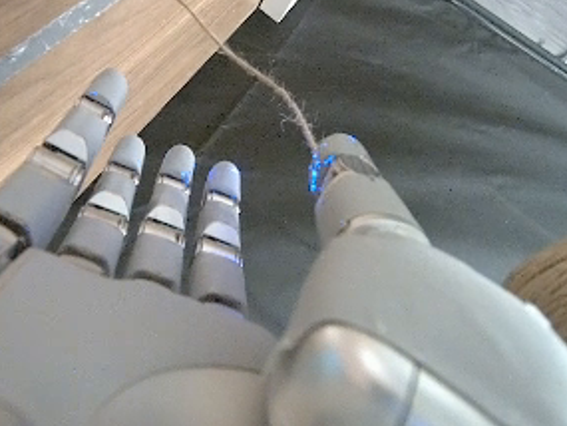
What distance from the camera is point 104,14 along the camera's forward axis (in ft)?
0.836

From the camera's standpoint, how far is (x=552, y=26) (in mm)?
1971

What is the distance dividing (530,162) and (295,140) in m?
0.439

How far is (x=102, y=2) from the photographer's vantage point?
243mm

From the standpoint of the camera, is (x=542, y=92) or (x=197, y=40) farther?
(x=542, y=92)

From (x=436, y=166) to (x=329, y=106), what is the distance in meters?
0.184

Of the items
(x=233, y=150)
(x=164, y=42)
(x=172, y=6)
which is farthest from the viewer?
(x=233, y=150)

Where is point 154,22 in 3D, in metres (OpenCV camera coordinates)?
(-0.108, -0.146, 0.344)

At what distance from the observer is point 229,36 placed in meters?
0.716

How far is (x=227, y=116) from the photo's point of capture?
625 millimetres

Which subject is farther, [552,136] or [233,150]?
[552,136]

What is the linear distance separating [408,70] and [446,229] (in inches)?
11.69

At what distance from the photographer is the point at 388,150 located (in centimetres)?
72.6

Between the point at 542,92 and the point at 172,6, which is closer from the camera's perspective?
the point at 172,6

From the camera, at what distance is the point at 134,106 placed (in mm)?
442

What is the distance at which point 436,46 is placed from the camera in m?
0.908

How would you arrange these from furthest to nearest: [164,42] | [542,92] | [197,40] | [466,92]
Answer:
[542,92] → [466,92] → [197,40] → [164,42]

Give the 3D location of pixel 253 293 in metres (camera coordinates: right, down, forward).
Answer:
(-0.038, 0.082, 0.503)

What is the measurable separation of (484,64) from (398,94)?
0.241 metres

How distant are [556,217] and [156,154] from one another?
0.644 m

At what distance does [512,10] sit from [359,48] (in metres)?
1.450

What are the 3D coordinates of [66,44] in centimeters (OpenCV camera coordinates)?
(-12.8, -9.2, 23.4)

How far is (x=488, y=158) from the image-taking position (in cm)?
81.9
